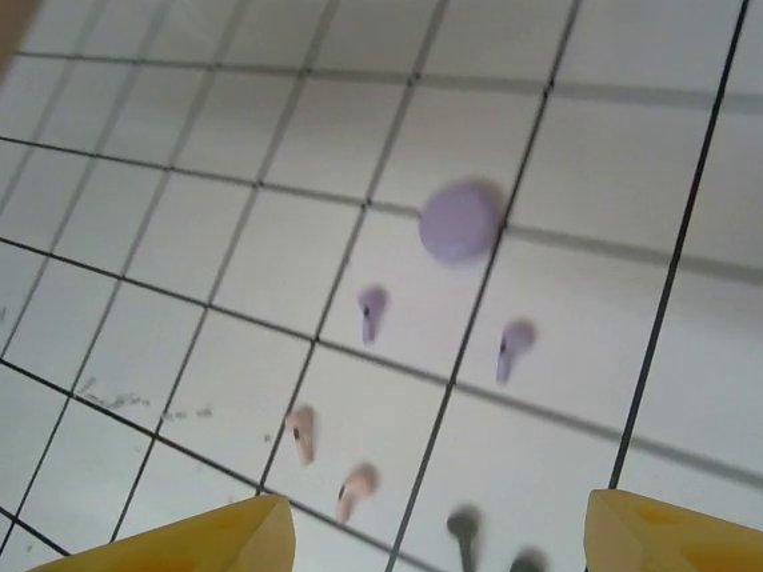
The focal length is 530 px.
Q: Suppose the pale pink earbud seen at (360,483) is pushed on its left side, camera view. Does it slide toward the lilac earbud seen at (516,339)?
Options: no | yes
A: yes
Q: The arm must reach the lilac earbud seen at (516,339), starting from the pale pink earbud seen at (360,483); which direction across the image is that, right or left?
Options: left | right
A: right
Q: Which has less clearance from the photo's bottom edge, the lilac earbud seen at (516,339) or the pale pink earbud seen at (360,483)?
Options: the lilac earbud | the pale pink earbud
A: the pale pink earbud
Q: Scanning the photo bottom row first and moving up, which gets encountered earlier, the pale pink earbud seen at (360,483) or the lilac earbud seen at (516,339)?
Options: the pale pink earbud | the lilac earbud
A: the pale pink earbud
